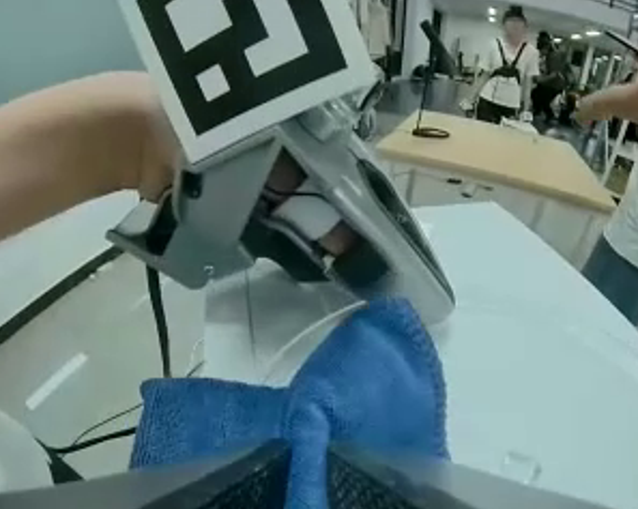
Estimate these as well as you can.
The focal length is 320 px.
Question: Distance of pixel x=516, y=170 from the lens (millimeters)? Number only.
Answer: 1171

Question: Distance of pixel x=282, y=202 from the lens (millimeters)? Number only.
Answer: 136

Question: Distance of pixel x=271, y=9 from the lens (millimeters)? Number only.
Answer: 83

Question: Distance of pixel x=29, y=394 from the lens (millimeters)? Number only.
Answer: 1137

